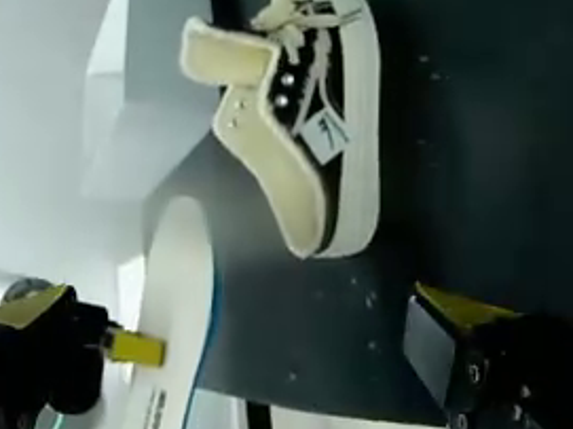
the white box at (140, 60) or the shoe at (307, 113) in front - The shoe
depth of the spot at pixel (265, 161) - 37.1 centimetres
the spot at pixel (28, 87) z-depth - 160.7 centimetres
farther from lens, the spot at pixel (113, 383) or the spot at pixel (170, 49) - The spot at pixel (113, 383)
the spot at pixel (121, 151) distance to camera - 65.0 centimetres
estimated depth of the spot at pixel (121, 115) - 55.0 centimetres
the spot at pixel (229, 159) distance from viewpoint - 57.6 centimetres
